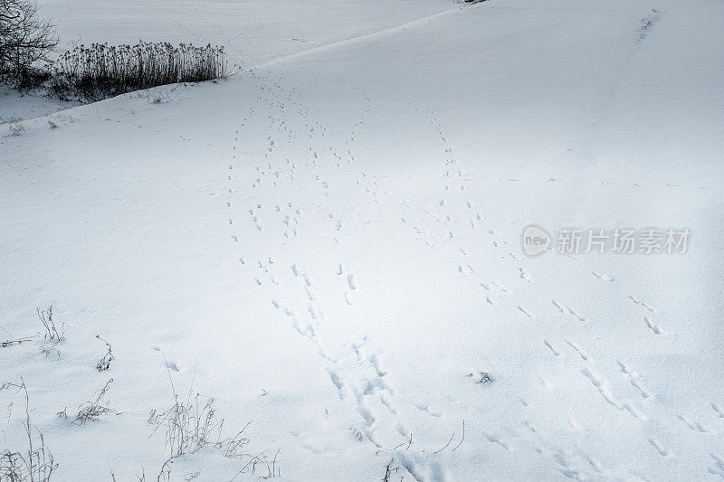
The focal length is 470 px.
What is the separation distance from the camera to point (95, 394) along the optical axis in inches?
134

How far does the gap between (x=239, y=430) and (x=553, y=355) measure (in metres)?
2.78

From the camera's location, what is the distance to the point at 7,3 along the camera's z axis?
1498cm

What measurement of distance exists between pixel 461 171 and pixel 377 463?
6398mm

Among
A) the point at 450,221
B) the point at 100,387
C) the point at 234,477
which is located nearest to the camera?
the point at 234,477

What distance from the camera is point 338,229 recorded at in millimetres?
6773

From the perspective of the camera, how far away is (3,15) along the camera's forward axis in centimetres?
1463

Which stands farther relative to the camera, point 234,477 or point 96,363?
point 96,363

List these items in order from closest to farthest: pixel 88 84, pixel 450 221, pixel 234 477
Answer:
1. pixel 234 477
2. pixel 450 221
3. pixel 88 84

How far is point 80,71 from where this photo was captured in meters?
15.9

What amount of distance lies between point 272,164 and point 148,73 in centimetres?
849

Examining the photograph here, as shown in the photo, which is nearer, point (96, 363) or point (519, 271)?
point (96, 363)

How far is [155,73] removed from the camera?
1485 cm

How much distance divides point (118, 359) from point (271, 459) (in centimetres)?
174

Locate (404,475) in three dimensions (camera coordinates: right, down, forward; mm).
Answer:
(268, 1494, 2988)

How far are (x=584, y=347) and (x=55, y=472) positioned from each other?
4.14 m

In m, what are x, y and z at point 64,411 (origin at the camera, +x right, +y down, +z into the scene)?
(-1.95, 1.11, 3.07)

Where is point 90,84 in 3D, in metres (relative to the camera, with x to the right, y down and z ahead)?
(-8.32, -4.79, 14.34)

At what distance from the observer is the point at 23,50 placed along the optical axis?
15.2 meters

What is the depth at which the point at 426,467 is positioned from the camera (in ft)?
10.1

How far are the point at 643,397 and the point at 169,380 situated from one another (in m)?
3.79

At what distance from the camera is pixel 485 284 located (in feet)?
17.7

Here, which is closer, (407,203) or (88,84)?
(407,203)
